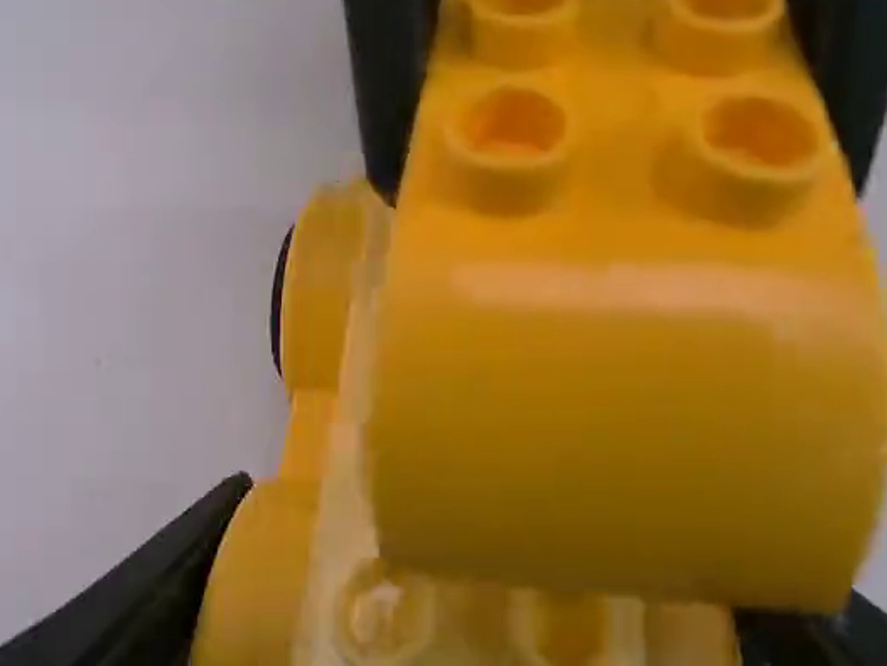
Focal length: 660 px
Input: alignment move for the yellow brick at (x=631, y=412)? Round it. Tell me briefly.
Output: Shift 1 centimeter right and 5 centimeters up.
